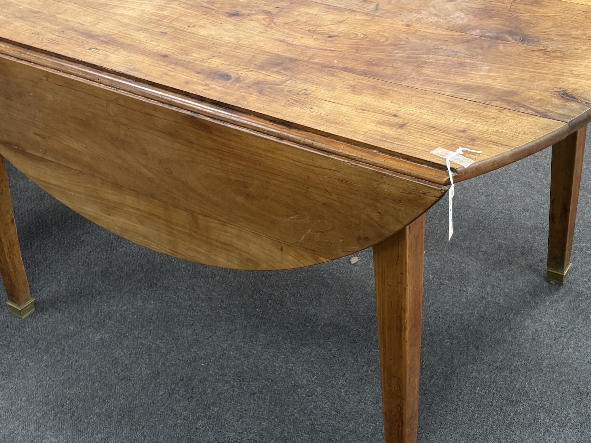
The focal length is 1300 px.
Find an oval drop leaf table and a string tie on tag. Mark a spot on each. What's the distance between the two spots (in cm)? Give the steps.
Oval drop leaf table: pixel (271, 87), depth: about 236.7 cm
String tie on tag: pixel (451, 185), depth: about 215.8 cm
Offset in the image plane: about 35.0 cm
Depth offset = 236.7 - 215.8 = 20.9 cm
Total distance = sqrt(offset in the image plane^2 + depth offset^2) = sqrt(35.0^2 + 20.9^2) = 40.8 cm
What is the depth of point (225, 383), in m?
2.932
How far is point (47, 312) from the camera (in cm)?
316.9
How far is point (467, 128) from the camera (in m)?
2.226
